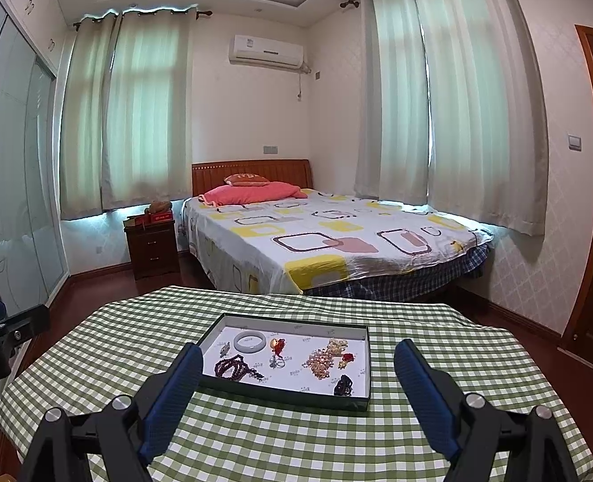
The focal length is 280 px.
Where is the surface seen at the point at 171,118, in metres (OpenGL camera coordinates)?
(-1.191, 1.223, -2.264)

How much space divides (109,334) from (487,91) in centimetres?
216.0

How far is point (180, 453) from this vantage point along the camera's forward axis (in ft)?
0.890

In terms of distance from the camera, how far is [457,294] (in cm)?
173.0

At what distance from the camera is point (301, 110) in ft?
10.042

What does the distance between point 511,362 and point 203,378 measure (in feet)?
2.086

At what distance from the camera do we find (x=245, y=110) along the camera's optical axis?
8.997 feet

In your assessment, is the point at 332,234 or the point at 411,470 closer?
the point at 411,470

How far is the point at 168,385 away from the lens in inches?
3.06

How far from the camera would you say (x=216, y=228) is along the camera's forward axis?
1481mm

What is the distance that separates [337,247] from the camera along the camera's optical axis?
3.312 ft

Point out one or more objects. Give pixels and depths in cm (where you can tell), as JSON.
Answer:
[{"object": "red charm", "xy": [278, 346], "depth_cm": 53.8}, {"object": "dark green tray", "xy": [288, 393], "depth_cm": 37.4}, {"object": "pale jade bangle", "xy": [250, 342]}, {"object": "green checked cloth", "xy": [306, 458], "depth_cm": 28.1}]

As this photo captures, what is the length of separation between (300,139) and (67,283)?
300.4cm

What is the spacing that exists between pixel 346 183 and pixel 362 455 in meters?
2.649

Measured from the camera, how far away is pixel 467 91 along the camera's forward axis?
1343 mm

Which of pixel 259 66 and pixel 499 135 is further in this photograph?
pixel 259 66

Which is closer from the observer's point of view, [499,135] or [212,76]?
[499,135]

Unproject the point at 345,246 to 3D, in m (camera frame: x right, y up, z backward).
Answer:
(0.186, -0.018, -1.029)
